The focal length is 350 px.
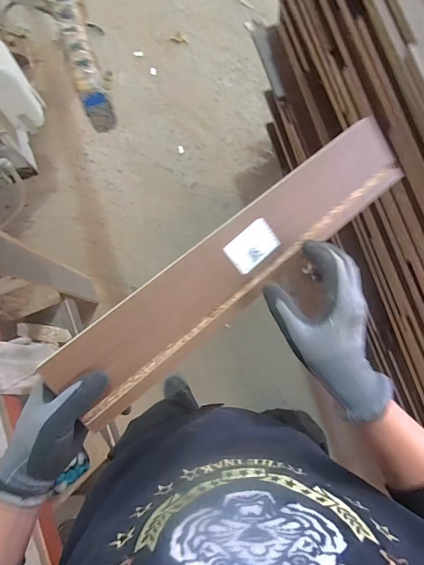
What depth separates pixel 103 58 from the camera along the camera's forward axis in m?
1.675

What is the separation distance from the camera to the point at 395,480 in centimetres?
35.7

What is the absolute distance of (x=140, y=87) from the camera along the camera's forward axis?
1.712 metres

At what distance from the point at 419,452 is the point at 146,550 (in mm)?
270

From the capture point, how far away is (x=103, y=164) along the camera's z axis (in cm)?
162.2

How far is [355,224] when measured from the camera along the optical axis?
3.004ft

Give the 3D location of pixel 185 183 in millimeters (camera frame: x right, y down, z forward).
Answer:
(-126, -462, 1627)

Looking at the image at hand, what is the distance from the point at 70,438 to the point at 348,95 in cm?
82.4

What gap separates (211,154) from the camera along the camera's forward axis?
163.8 cm

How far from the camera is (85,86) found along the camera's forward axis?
0.648m

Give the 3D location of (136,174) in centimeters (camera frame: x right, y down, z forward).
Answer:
(-35.1, -50.3, 162.6)

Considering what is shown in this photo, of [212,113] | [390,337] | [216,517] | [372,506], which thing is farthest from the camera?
[212,113]

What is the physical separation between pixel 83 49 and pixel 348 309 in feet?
2.270

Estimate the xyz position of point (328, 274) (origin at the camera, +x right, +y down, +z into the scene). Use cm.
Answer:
(12.1, -0.9, 36.4)

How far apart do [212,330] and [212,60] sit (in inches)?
52.76

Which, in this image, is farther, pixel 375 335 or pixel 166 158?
pixel 166 158

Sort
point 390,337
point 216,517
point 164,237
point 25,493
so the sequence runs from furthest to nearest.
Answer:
point 164,237
point 390,337
point 25,493
point 216,517

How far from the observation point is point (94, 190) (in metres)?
1.597

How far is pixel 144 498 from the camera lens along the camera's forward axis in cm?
31.9

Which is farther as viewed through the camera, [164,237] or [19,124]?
[164,237]

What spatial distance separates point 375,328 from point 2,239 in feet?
3.381

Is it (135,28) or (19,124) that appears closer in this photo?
(19,124)

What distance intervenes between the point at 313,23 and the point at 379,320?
2.508 feet
